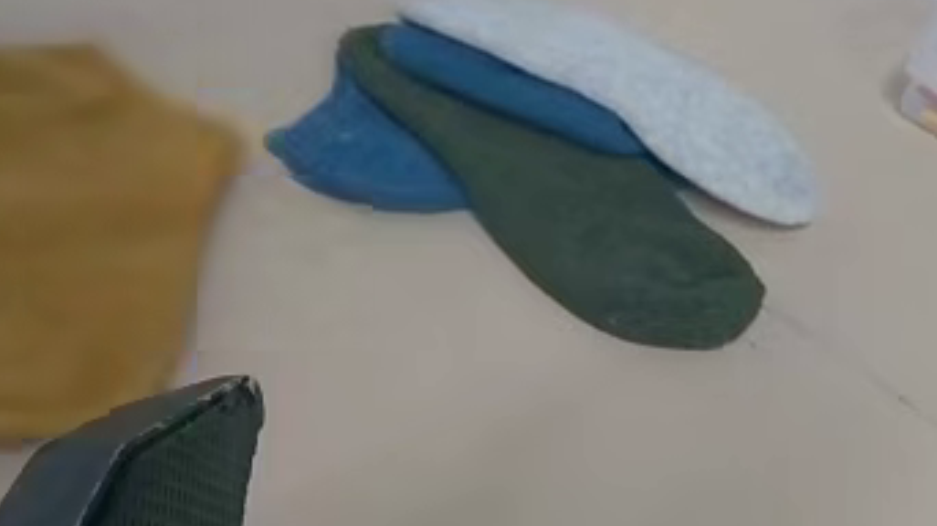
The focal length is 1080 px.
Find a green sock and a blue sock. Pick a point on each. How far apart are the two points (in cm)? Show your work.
Green sock: pixel (587, 223), depth ≈ 36.4 cm
Blue sock: pixel (434, 58), depth ≈ 38.3 cm
Offset in the image plane ≈ 8.0 cm
Depth offset = 38.3 − 36.4 = 1.9 cm
Straight-line distance = √(offset in the image plane² + depth offset²) = √(8.0² + 1.9²) = 8.2 cm
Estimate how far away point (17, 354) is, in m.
0.261
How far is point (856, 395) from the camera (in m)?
0.351
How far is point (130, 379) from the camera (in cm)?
26.6
